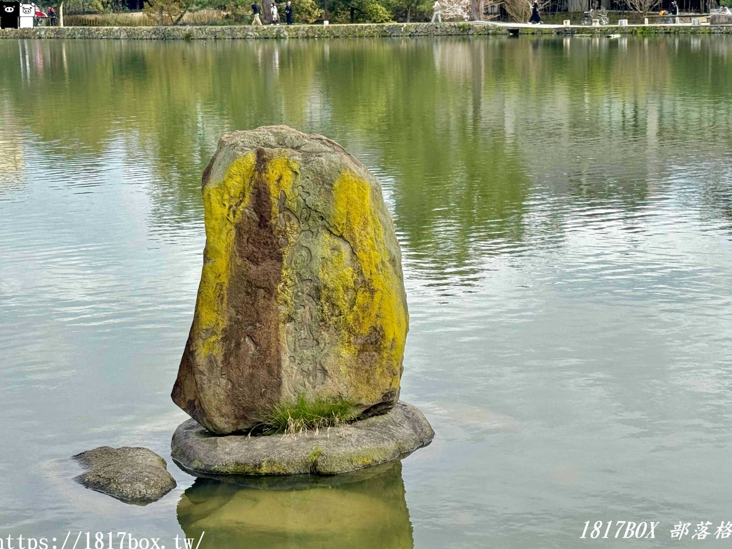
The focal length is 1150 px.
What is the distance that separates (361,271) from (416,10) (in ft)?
216

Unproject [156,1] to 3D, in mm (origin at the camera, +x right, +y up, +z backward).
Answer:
(-13217, 17212, -72407)

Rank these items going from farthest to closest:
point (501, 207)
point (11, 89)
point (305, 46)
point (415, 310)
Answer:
point (305, 46), point (11, 89), point (501, 207), point (415, 310)

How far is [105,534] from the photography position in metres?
6.46

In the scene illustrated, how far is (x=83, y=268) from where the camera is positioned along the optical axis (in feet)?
41.4

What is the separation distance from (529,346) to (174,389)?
3.35 meters

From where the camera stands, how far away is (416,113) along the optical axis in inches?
1052

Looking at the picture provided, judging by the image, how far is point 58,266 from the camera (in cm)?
1274

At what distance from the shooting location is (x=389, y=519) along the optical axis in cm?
672

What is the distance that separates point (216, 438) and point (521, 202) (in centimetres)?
925

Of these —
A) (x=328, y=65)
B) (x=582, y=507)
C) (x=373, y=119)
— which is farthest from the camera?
(x=328, y=65)

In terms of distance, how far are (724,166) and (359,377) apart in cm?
1295

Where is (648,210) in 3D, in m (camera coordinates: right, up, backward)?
(3.72, 0.84, -15.13)

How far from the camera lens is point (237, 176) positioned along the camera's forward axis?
726 cm

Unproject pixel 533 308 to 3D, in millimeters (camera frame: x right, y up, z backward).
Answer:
(1562, -316, -10714)

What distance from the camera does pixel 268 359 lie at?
7.35 m

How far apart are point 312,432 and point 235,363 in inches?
26.2

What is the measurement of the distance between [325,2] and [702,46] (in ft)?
89.0

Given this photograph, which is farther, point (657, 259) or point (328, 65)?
point (328, 65)

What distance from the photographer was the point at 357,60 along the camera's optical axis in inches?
1786

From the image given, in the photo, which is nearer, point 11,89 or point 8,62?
point 11,89

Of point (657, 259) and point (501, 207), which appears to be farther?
point (501, 207)

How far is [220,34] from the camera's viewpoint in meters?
66.2
